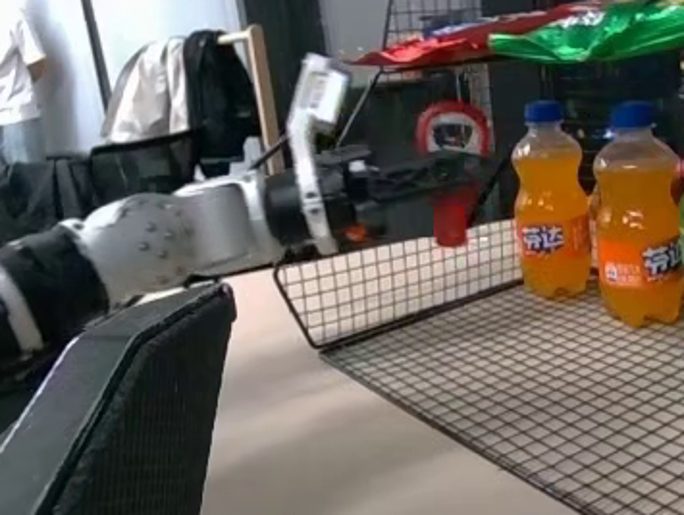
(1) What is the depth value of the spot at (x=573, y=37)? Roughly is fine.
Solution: 37 cm
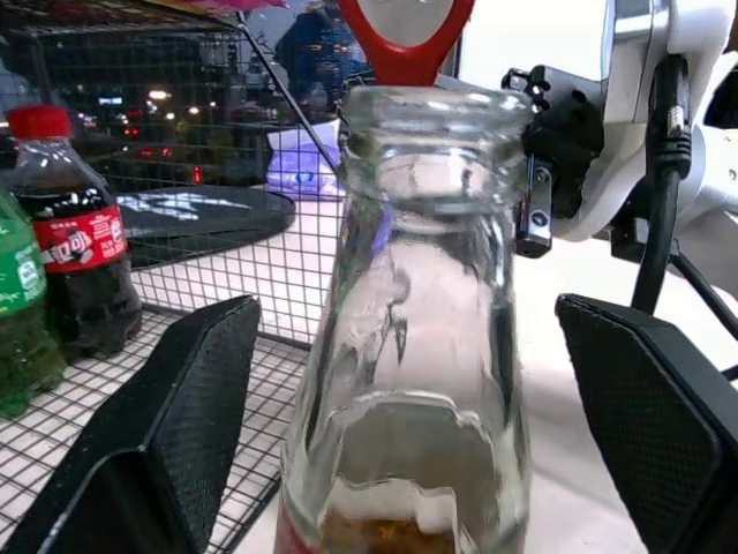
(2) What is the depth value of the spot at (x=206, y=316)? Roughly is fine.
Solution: 8 cm
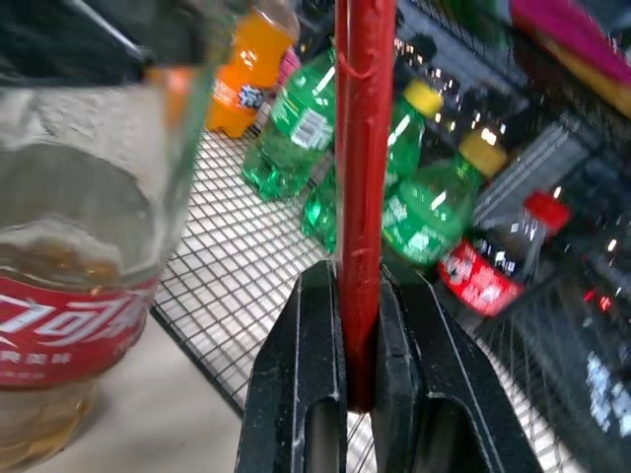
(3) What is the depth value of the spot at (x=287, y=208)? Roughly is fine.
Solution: 38 cm
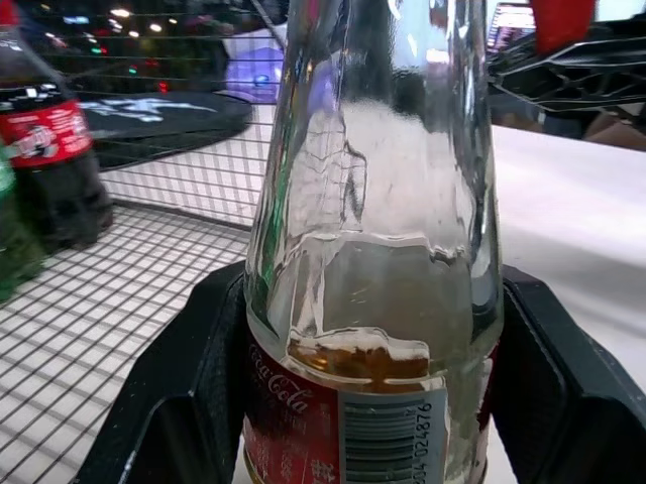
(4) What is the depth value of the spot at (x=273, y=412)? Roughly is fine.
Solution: 7 cm
